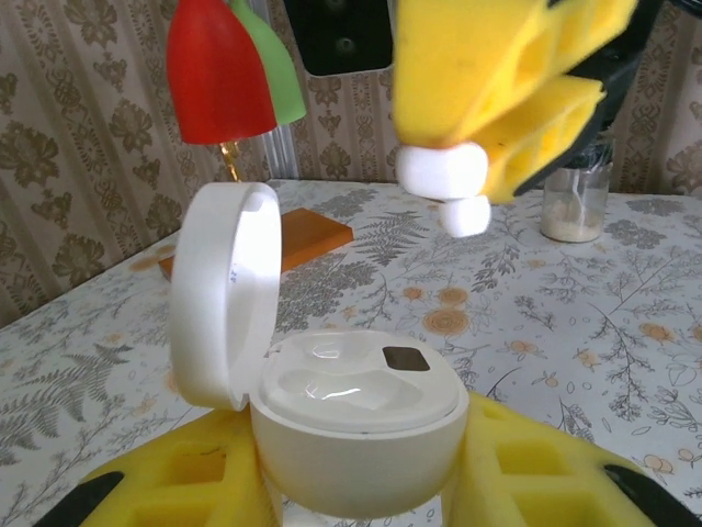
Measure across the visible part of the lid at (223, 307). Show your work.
True size: about 3.5 cm
Endpoints: (215, 408), (233, 183)
Apparent size = sqrt((233 - 215)^2 + (408 - 183)^2) = 226 px
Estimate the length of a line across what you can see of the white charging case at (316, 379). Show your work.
True size: about 5.4 cm
Endpoints: (177, 244), (434, 495)
Apparent size = sqrt((434 - 177)^2 + (495 - 244)^2) = 359 px
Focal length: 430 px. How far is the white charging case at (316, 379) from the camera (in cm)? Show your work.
Distance from the camera = focal length * true size / apparent size = 430 * 5.4 / 359 = 6.5 cm
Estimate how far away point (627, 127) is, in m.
0.581
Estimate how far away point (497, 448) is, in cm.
6.7
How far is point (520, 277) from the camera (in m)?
0.425
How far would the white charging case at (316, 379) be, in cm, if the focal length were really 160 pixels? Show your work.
Distance from the camera = focal length * true size / apparent size = 160 * 5.4 / 359 = 2.4 cm
